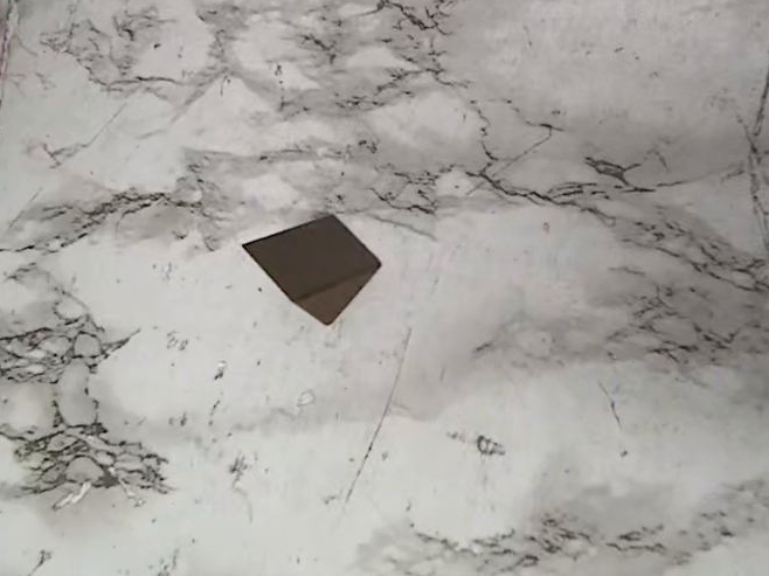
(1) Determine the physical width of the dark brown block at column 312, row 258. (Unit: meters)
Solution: approx. 0.032m
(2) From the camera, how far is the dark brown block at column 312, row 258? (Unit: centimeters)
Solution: approx. 26.3cm
